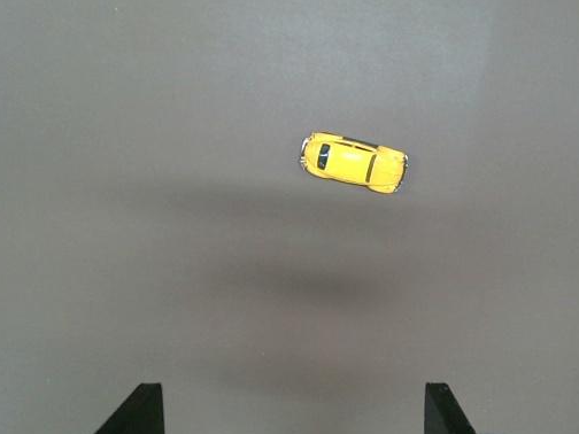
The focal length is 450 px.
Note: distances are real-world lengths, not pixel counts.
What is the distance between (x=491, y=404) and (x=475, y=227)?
0.233m

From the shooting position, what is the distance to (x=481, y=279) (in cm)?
50.1

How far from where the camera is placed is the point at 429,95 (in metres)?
0.460

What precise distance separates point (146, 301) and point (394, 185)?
1.045 ft

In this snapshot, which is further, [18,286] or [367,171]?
[18,286]

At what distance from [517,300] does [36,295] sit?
0.570 m

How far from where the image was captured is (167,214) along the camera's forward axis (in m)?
0.512

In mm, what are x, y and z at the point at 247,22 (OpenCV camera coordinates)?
(-42, -198, 458)

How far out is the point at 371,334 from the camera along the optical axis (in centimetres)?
52.8

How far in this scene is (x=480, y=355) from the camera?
1.713ft

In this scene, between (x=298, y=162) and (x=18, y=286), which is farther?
(x=18, y=286)

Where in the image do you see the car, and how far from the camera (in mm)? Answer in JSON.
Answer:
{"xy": [353, 163], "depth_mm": 448}

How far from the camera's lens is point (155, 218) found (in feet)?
1.685

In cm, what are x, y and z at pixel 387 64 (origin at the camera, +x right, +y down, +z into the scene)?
(10.2, -15.8, 45.7)

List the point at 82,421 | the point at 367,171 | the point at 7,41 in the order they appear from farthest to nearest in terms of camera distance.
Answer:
the point at 82,421 → the point at 7,41 → the point at 367,171

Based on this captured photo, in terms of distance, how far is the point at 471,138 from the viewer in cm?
46.7

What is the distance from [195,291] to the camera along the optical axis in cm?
53.1

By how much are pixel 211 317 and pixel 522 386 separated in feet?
1.284
